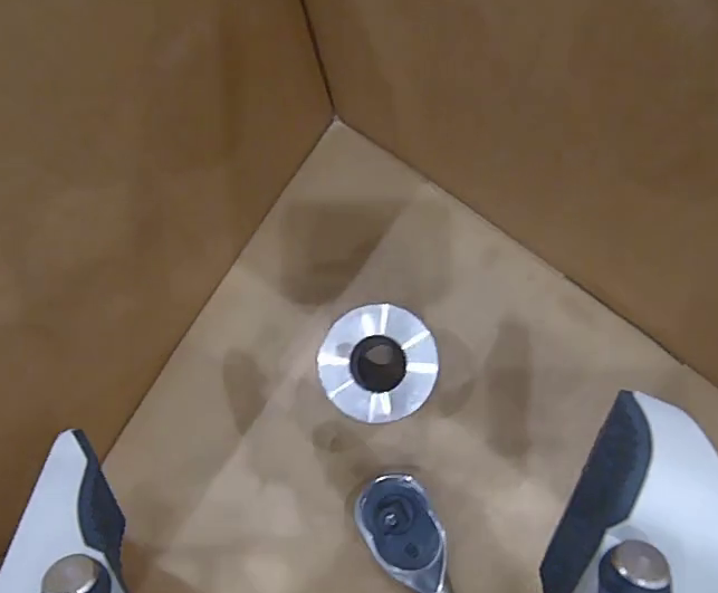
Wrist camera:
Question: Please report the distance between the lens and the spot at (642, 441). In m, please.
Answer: Its depth is about 0.085 m.

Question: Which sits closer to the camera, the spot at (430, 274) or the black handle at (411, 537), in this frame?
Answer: It's the black handle at (411, 537).

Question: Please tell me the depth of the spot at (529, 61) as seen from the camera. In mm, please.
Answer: Its depth is about 127 mm.

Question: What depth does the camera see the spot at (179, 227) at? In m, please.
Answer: Estimated at 0.186 m.

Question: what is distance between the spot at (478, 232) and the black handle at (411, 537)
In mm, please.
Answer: My estimate is 124 mm.

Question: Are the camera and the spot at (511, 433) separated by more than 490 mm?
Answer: No.

